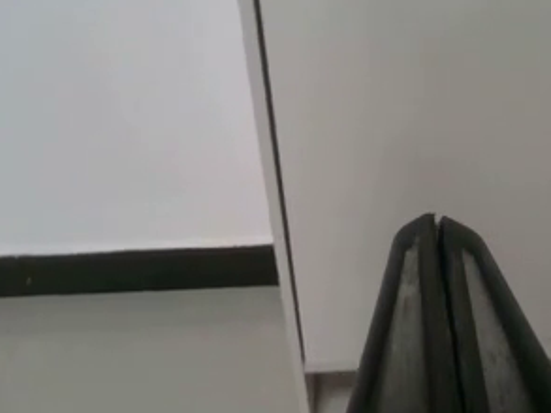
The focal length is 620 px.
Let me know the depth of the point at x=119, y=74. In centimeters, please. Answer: about 80 cm
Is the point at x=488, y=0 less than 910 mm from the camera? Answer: yes
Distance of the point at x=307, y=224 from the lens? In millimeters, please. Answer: about 533 mm
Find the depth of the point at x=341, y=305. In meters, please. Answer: about 0.59 m
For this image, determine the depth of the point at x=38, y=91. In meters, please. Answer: about 0.82 m
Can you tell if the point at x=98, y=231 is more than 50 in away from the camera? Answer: no
